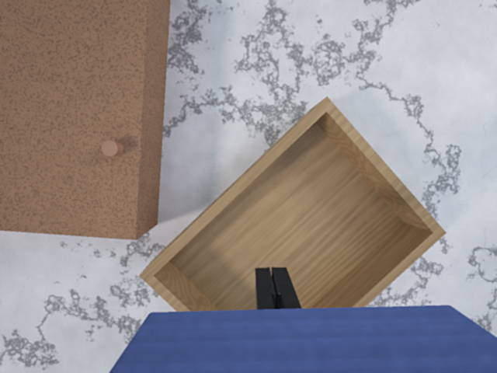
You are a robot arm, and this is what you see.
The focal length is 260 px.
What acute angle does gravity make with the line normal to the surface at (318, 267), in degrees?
0
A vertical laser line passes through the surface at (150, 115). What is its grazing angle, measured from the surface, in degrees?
0
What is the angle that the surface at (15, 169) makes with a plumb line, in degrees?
90
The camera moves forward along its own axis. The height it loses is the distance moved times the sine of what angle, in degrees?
85
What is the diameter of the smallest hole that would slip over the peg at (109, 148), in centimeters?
1
